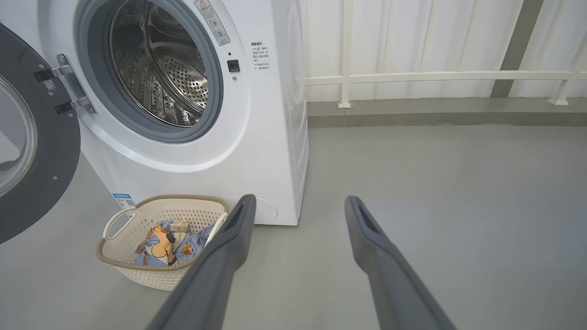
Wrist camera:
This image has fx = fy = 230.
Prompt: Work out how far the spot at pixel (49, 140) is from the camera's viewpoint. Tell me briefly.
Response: It's about 45.4 centimeters away.

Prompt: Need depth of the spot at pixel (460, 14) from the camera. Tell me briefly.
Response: I'd say 100.2 centimeters.

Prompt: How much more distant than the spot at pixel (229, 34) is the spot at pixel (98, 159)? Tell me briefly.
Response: Depth difference is 20.1 centimeters.

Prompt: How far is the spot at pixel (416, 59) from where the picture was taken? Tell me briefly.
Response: That's 114.3 centimeters.

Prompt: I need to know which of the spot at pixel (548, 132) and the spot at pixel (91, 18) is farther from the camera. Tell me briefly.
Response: The spot at pixel (548, 132) is more distant.

